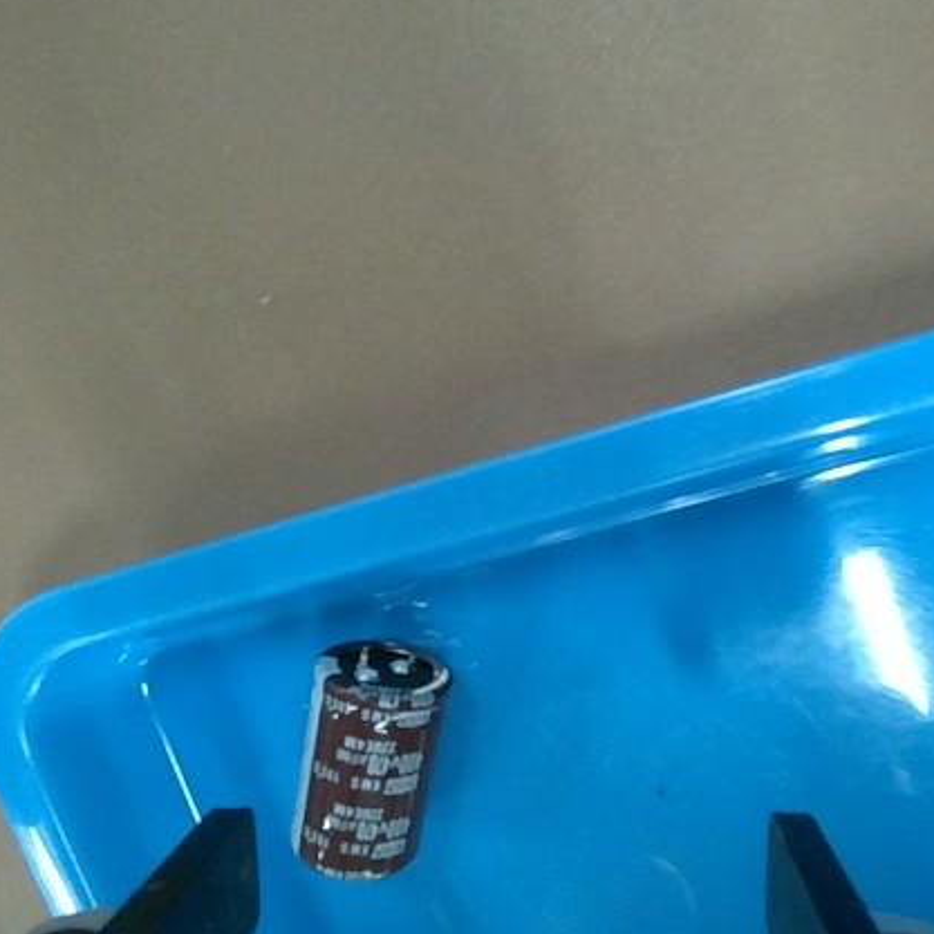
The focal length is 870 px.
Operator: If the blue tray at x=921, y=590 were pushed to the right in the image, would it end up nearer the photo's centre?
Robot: no
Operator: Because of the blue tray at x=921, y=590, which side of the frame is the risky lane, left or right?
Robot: right
